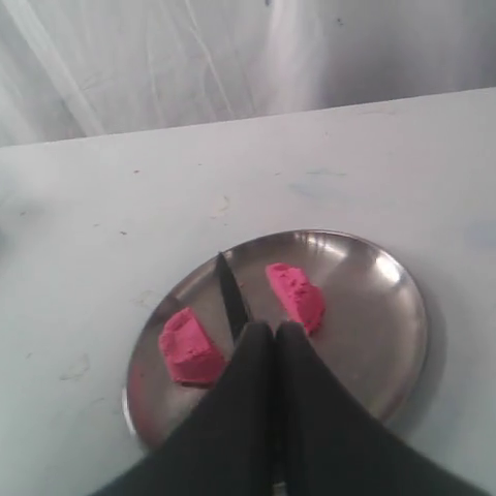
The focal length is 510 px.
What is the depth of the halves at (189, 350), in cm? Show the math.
Actual size ≈ 4.3 cm
Edges: (166, 366), (210, 338)
Size in pixels = √((210 − 166)² + (366 − 338)²) = 52 px
Distance from the camera = focal length × actual size / size in pixels = 510 × 4.3 / 52 = 42.2 cm
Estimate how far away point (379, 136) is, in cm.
65.7
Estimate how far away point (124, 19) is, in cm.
88.2
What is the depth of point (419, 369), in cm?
37.7
